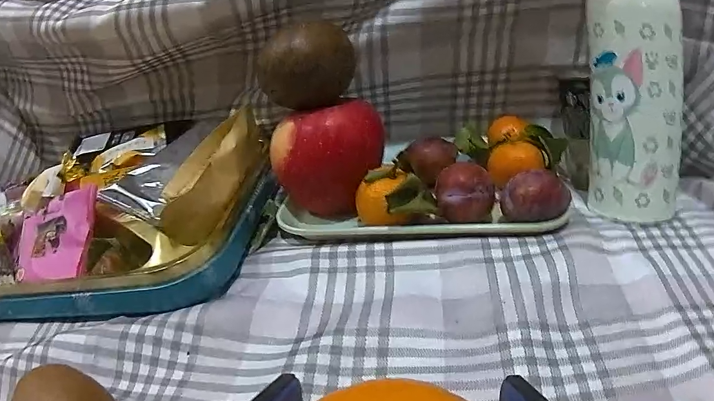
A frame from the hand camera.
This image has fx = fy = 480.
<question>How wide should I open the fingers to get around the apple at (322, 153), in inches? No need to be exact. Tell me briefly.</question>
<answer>The apple at (322, 153) is roughly 3 in across.</answer>
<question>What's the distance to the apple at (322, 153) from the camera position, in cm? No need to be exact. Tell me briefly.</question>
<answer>From the viewpoint of this photo, the apple at (322, 153) is 28 cm away.</answer>
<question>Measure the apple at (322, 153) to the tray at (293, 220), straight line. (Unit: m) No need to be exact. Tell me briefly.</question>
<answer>distance from the apple at (322, 153) to the tray at (293, 220) is roughly 0.05 m</answer>
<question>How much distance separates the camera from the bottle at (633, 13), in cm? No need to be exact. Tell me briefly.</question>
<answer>The bottle at (633, 13) has a depth from the camera of 23 cm.</answer>
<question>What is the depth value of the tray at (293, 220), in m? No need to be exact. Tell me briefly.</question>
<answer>The range from the camera to the tray at (293, 220) is 0.31 m.</answer>
